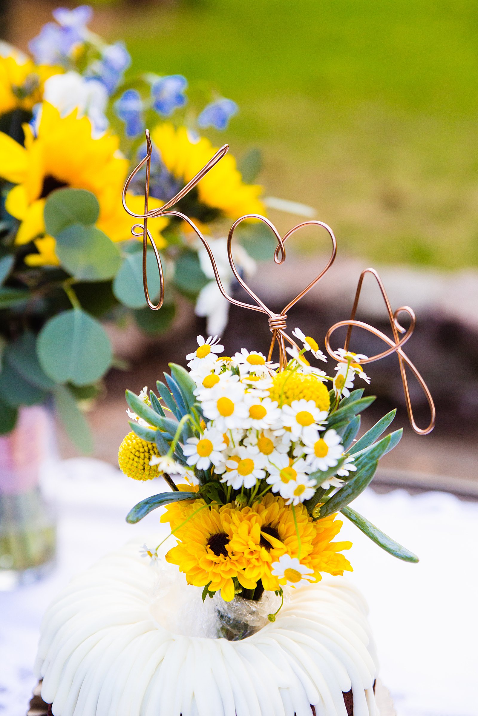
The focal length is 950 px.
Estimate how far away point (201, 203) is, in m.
0.769
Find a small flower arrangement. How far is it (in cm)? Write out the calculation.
Location: (256, 466)
Opposite edges: (198, 337), (316, 580)
Size in the image = √((316 − 198)² + (580 − 337)²) = 270 px
True size ≈ 15.6 cm
Distance from the camera = focal length × true size / size in the image = 950 × 15.6 / 270 = 54.9 cm
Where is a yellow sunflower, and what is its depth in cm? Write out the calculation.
Location: (281, 539)
Opposite edges: (233, 530), (349, 548)
Size in the image = √((349 − 233)² + (548 − 530)²) = 117 px
True size ≈ 6.7 cm
Distance from the camera = focal length × true size / size in the image = 950 × 6.7 / 117 = 54.4 cm
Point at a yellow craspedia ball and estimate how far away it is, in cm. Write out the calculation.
Location: (299, 389)
Opposite edges: (273, 383), (328, 394)
Size in the image = √((328 − 273)² + (394 − 383)²) = 56 px
True size ≈ 3.2 cm
Distance from the camera = focal length × true size / size in the image = 950 × 3.2 / 56 = 54.3 cm
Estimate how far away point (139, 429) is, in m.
0.557
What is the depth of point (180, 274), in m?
0.794
